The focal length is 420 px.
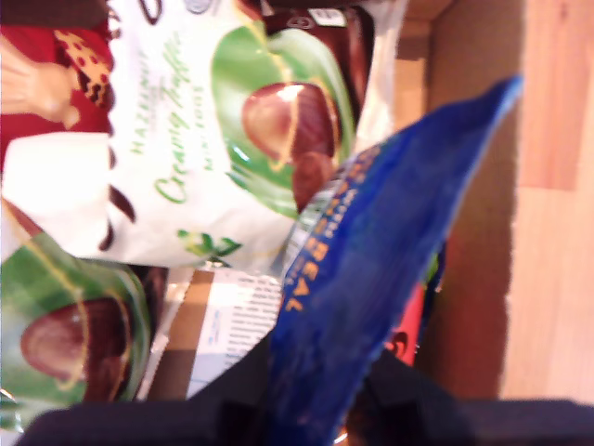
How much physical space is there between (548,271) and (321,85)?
135 mm

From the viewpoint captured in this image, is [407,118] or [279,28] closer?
[279,28]

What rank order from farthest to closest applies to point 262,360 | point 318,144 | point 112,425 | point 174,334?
point 174,334 → point 318,144 → point 262,360 → point 112,425

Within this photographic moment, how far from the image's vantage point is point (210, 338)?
17.1cm

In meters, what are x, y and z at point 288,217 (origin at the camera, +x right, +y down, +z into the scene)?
(-0.005, -0.003, 0.128)

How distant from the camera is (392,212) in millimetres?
77

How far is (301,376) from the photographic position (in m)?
0.08

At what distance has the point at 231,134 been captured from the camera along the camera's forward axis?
0.391ft

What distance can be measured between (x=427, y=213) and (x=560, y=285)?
155 millimetres

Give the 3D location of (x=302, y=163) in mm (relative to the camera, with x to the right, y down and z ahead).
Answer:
(0, -20, 126)

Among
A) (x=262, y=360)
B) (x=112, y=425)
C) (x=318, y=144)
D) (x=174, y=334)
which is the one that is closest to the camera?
(x=112, y=425)

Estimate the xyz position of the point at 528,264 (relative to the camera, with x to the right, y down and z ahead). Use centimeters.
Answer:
(9.9, 1.6, 18.6)

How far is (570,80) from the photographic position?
0.18 m

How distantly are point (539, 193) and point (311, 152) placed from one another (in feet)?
0.38

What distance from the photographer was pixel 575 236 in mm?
187

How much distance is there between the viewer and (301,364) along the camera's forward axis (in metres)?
0.08

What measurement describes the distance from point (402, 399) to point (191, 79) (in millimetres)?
94

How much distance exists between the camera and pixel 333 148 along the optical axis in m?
0.13

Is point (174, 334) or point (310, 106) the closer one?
point (310, 106)

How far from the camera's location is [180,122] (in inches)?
4.47

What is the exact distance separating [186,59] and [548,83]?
0.503 ft

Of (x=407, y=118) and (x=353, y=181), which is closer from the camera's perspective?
(x=353, y=181)

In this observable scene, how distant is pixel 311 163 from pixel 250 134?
2.0 centimetres
